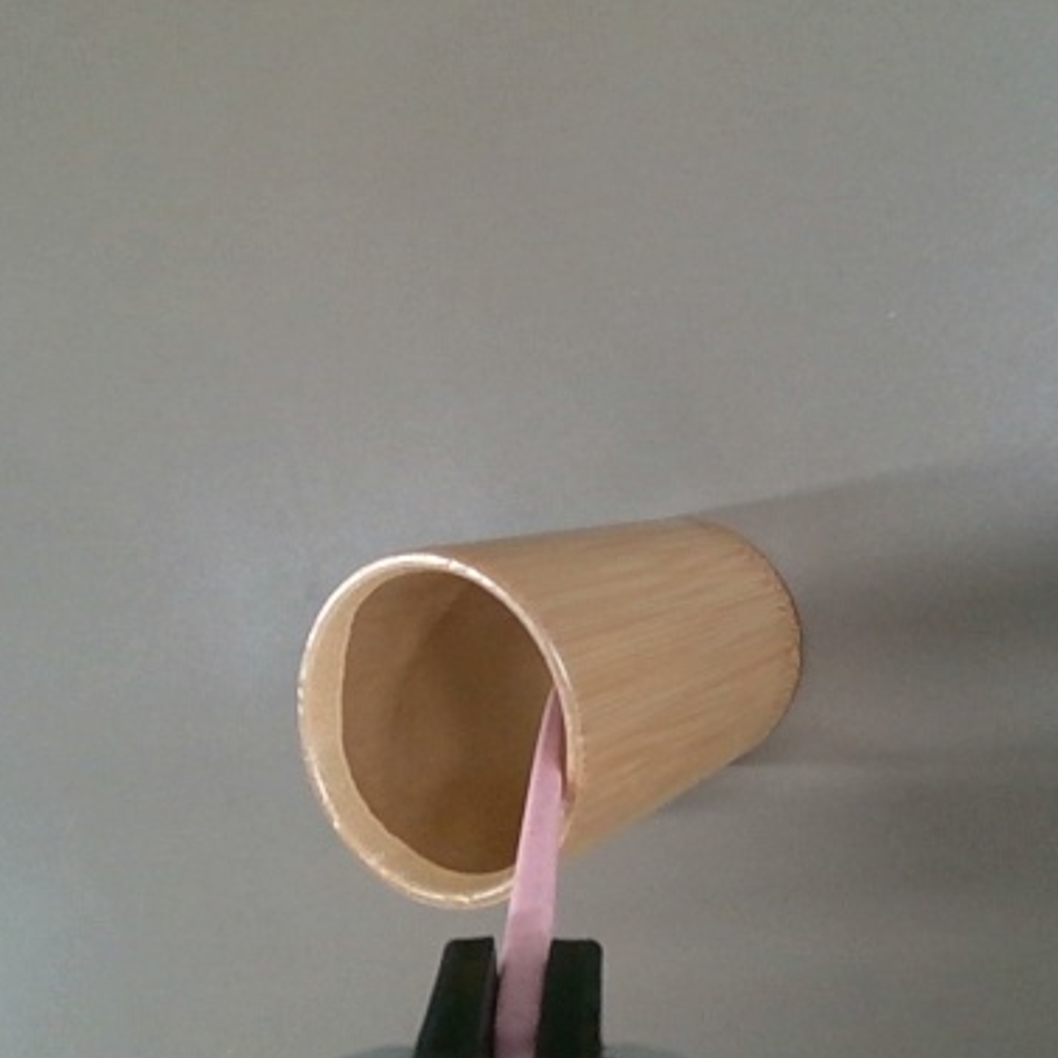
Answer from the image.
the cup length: 0.141 meters
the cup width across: 0.071 meters
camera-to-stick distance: 0.180 meters
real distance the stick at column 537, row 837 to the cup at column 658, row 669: 0.081 meters
